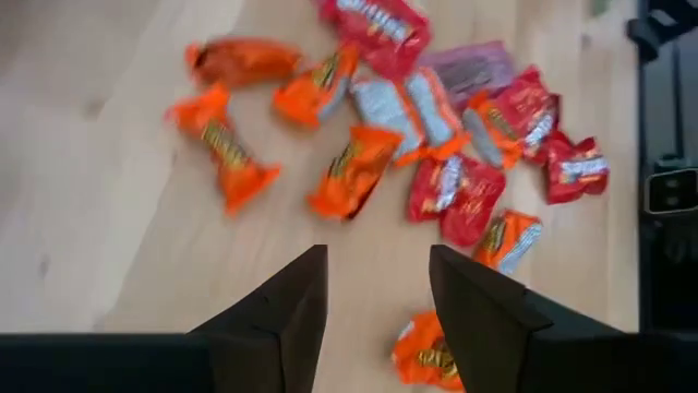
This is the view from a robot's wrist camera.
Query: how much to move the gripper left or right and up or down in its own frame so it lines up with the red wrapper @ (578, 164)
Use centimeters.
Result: 19.3 cm to the right, 2.2 cm down.
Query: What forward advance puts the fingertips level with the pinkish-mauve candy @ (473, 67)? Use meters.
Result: 0.238 m.
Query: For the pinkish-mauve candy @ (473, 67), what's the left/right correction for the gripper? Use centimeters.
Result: 9.7 cm to the right.
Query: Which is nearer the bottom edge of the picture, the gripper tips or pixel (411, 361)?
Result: Pixel (411, 361).
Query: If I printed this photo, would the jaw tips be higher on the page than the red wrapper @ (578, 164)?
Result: No.
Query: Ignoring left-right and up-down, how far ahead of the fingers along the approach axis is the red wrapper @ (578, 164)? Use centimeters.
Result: 21.1 cm.
